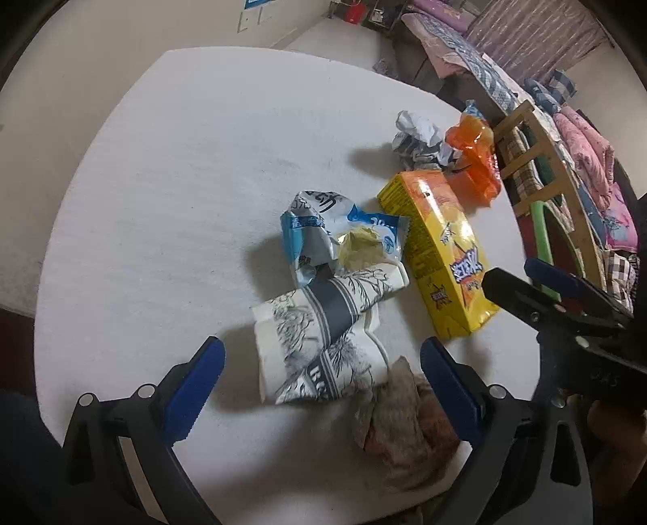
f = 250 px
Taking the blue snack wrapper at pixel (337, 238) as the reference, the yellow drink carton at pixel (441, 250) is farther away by 0.027 metres.
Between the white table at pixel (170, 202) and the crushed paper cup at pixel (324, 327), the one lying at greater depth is the white table.
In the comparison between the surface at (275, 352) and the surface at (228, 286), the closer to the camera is the surface at (275, 352).
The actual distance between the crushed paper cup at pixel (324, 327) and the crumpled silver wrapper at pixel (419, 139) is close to 0.178 metres.
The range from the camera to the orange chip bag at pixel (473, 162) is 0.196 metres.
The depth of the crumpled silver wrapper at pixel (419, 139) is 0.182 metres.
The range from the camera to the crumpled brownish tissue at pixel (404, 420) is 0.106 metres.
